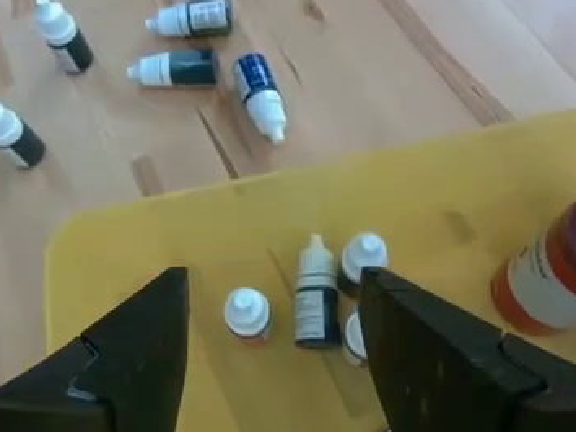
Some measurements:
Q1. With the photo rotated by one half turn, is the small bottle @ (x=7, y=132) to the right or left of the small whitish vial @ (x=189, y=67)?
A1. right

Q2. Judged from the camera's view, is the sentence 'the small bottle @ (x=7, y=132) is not on the gripper's left' false or true?
A2. false

Q3. Picture a shutter sliding up over the image from the bottom. Which gets covered first: the small whitish vial @ (x=189, y=67) or the small bottle @ (x=7, y=132)?
A3. the small bottle

